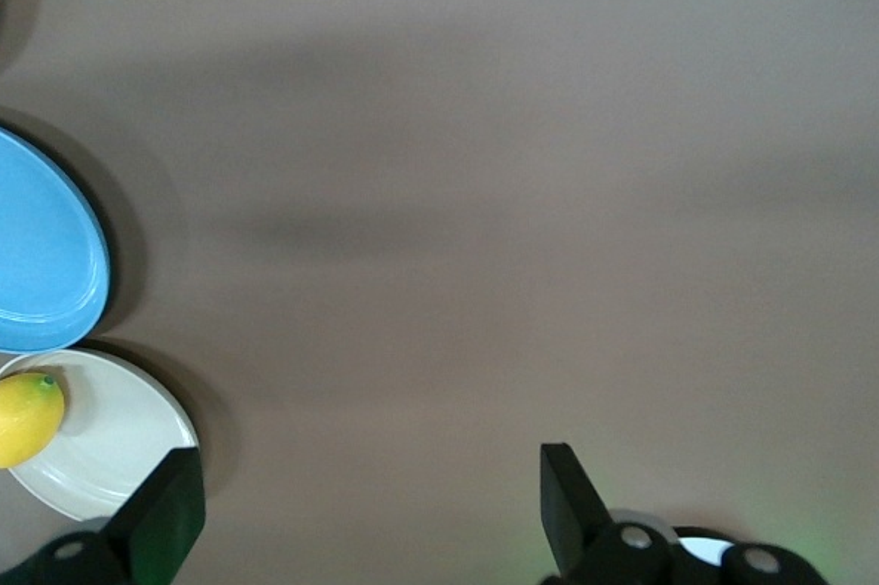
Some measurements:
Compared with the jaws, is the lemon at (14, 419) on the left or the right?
left
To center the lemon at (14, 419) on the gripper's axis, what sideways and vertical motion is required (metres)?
left by 0.306 / down by 0.115
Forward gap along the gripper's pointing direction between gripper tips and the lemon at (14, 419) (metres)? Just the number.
0.284
